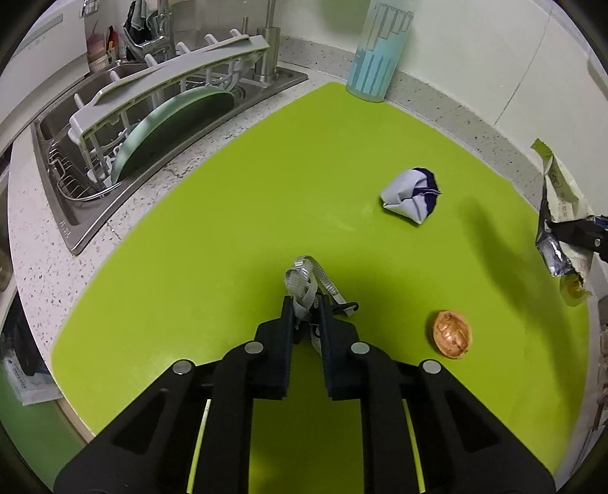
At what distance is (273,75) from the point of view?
29.1cm

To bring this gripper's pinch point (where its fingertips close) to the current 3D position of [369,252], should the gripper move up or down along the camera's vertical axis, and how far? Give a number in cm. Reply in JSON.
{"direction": "up", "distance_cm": 3.0}

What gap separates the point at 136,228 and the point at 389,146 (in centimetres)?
26.4

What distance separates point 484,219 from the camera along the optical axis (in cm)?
20.8

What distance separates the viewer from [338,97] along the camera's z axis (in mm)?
282

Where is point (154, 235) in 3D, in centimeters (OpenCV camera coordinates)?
(-10.9, -0.7, 14.4)

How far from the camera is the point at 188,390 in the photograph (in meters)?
0.056

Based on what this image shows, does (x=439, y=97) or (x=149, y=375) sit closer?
(x=149, y=375)

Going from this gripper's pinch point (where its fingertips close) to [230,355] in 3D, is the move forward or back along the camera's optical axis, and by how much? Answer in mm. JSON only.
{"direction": "back", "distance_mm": 59}

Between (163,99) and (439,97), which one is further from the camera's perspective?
(439,97)

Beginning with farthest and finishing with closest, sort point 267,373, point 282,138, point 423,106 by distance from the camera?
point 423,106, point 282,138, point 267,373

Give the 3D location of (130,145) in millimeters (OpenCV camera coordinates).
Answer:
(-149, -86, 146)

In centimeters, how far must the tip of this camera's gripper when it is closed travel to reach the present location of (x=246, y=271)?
4.2

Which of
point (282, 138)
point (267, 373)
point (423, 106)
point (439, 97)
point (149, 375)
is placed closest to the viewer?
point (267, 373)

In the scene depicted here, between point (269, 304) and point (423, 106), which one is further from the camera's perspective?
point (423, 106)

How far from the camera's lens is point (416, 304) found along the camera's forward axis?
148 mm

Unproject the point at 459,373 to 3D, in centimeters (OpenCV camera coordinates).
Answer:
(11.5, 9.4, 12.5)

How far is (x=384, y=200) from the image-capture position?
0.177m

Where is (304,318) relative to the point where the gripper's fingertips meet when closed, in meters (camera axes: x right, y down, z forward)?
(0.000, 0.002, -0.015)

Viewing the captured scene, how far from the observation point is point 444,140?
0.281 m

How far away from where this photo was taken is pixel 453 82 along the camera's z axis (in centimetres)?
23.9

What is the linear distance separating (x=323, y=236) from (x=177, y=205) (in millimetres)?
113

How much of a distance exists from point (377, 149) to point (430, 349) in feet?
0.658

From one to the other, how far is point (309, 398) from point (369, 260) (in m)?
0.100

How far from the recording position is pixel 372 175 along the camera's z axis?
0.671ft

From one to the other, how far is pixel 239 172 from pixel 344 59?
30.4cm

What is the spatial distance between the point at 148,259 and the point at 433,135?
1.220 feet
